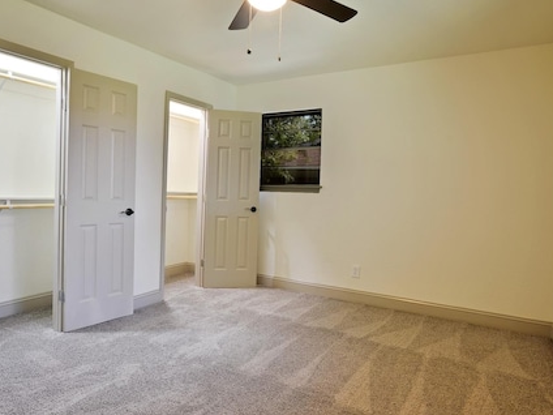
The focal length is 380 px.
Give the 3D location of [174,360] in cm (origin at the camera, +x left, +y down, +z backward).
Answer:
(72, 107, -267)

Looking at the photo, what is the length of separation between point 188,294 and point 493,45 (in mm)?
3886

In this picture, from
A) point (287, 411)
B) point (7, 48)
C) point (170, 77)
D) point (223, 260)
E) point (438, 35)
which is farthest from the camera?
point (223, 260)

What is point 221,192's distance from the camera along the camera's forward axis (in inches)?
183

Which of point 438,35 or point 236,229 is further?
point 236,229

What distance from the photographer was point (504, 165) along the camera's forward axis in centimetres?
356

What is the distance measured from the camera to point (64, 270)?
3.09m

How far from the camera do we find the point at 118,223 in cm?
347

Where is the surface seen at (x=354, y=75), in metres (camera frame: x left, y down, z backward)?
(-0.85, -1.47, -4.23)

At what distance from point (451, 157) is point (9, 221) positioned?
426 cm

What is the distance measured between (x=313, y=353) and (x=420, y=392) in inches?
30.8

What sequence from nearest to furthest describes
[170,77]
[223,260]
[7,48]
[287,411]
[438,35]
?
[287,411]
[7,48]
[438,35]
[170,77]
[223,260]

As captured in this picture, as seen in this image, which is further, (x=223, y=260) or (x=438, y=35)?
(x=223, y=260)

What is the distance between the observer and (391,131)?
160 inches

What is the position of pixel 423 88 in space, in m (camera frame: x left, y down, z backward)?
(-1.46, -1.20, -3.87)

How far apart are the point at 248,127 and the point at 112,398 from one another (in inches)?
131

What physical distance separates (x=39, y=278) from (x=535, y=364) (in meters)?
4.29

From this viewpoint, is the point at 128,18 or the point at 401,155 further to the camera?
the point at 401,155

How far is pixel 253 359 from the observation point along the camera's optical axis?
9.02 feet

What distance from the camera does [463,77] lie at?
12.1ft

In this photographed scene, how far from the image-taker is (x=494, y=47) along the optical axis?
136 inches

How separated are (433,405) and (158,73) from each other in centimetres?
364

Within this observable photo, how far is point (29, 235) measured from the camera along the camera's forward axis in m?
3.63
